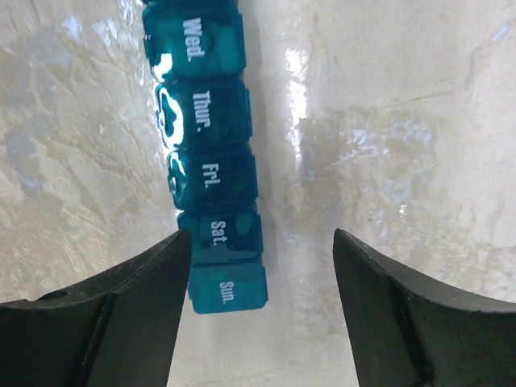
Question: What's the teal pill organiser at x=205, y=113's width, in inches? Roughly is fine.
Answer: 1 inch

